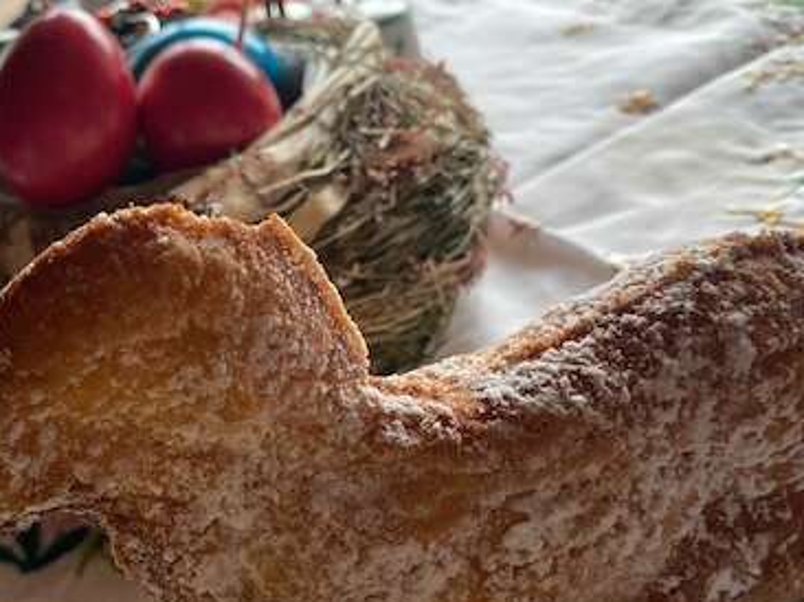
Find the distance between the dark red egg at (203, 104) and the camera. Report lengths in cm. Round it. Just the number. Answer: 64
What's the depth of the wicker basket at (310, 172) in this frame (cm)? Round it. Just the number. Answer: 62
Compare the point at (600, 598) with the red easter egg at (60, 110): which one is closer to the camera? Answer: point at (600, 598)
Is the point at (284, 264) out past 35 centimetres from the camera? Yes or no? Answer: yes
